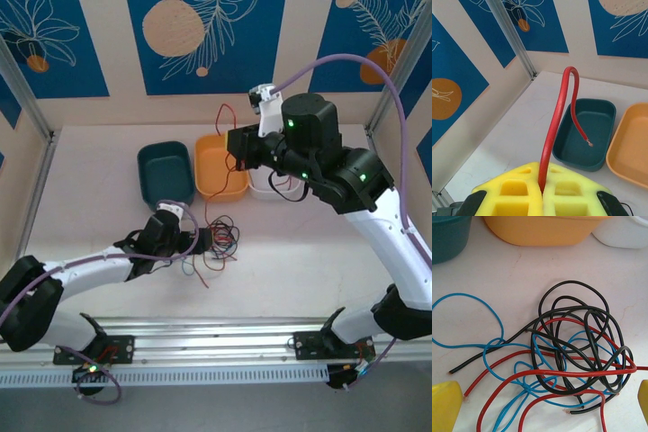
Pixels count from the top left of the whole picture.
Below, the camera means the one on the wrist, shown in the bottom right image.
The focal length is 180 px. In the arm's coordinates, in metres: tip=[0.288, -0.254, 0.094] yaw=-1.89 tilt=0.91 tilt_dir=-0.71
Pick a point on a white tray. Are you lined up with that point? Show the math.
White tray: at (636, 234)
Going straight down, the gripper lands at: (511, 391)
Gap right in the image ≈ 0.155 m
Gap up in the image ≈ 0.209 m
Image right, in the arm's axes = (cos(yaw), sin(yaw)) = (cos(-1.89), sin(-1.89)) = (-0.314, -0.949)
Image up, in the arm's axes = (-sin(yaw), cos(yaw)) = (0.949, -0.314)
Move = gap right × image right + gap up × image up = 0.155 × (-0.314, -0.949) + 0.209 × (0.949, -0.314) = (0.150, -0.213) m
Target = tip + move = (0.288, -0.254) + (0.150, -0.213) = (0.438, -0.467) m
Length of the move = √(0.150² + (-0.213)²) = 0.261 m
Lined up (within 0.02 m)? 0.261 ≥ 0.02, so no
